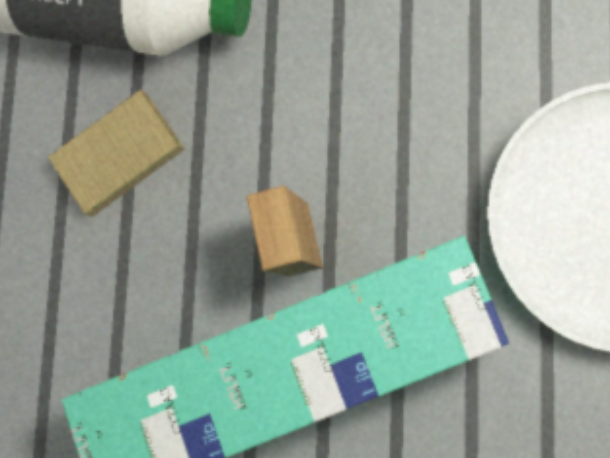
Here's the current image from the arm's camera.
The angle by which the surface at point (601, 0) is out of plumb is 90 deg.
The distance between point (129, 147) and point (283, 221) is 4.6 in.
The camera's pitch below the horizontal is 79 deg.
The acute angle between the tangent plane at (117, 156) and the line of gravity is 90 deg.
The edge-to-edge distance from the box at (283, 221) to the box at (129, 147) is 2.3 in.
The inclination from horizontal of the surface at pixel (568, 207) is 0 deg.
